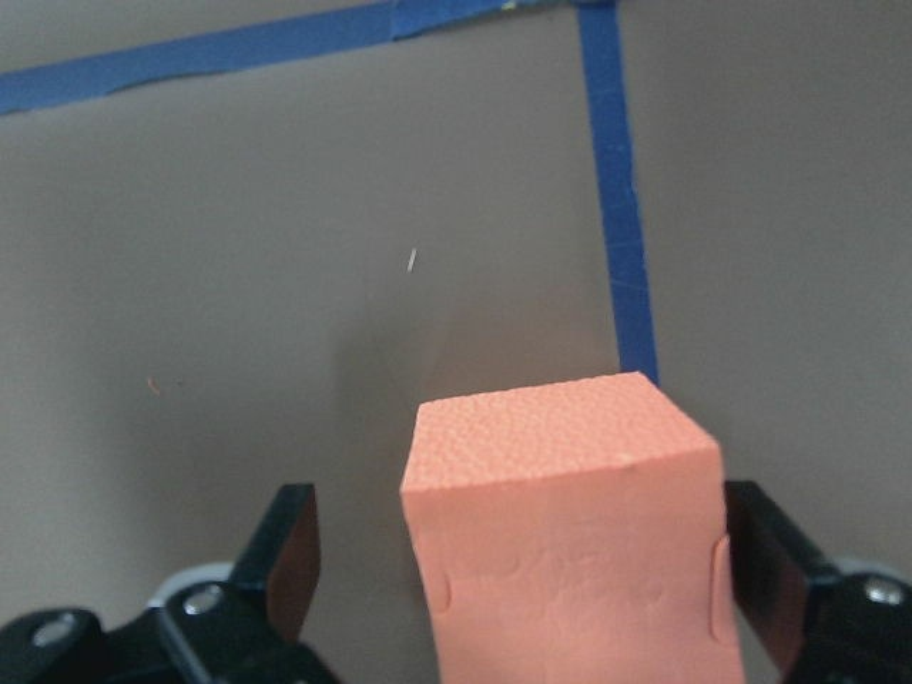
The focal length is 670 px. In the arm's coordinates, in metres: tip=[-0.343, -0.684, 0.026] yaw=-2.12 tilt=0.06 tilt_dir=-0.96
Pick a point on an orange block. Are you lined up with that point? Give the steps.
Orange block: at (565, 509)
Where the gripper would land: (515, 501)
Offset right in the picture ≈ 0.006 m
Offset up in the picture ≈ 0.014 m
Picture right, in the arm's axes = (cos(yaw), sin(yaw)) = (cos(-2.12), sin(-2.12)) = (-0.522, -0.853)
Picture up, in the arm's axes = (-sin(yaw), cos(yaw)) = (0.853, -0.522)
Move = offset right · picture right + offset up · picture up = 0.006 · (-0.522, -0.853) + 0.014 · (0.853, -0.522) = (0.009, -0.012) m
Target = tip + move = (-0.343, -0.684) + (0.009, -0.012) = (-0.334, -0.696) m
Distance to move = √(0.009² + (-0.012)²) = 0.015 m
Lined up (within 0.02 m)? 0.015 < 0.02, so yes
